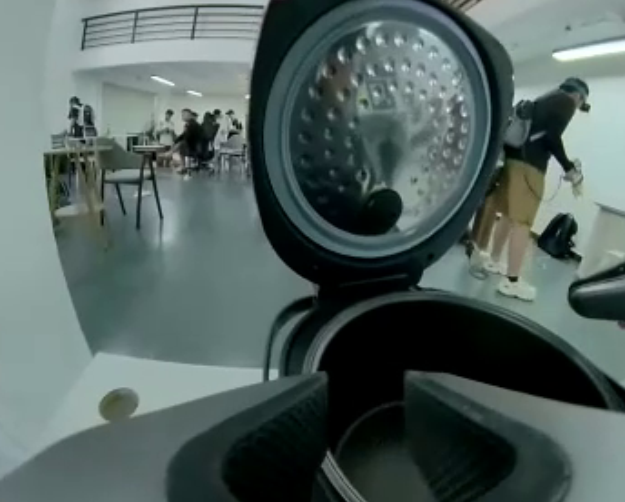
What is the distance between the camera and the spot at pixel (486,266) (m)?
2.078m
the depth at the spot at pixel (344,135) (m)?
0.206m
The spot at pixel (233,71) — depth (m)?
4.832m
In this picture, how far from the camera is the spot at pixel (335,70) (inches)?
6.9in
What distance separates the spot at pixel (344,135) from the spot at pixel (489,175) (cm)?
17.6cm
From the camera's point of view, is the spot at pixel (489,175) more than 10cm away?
yep
